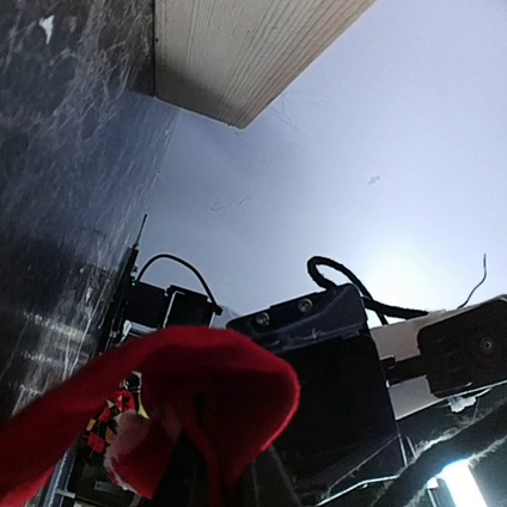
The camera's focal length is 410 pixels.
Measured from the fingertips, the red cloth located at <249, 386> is 22 millimetres away.
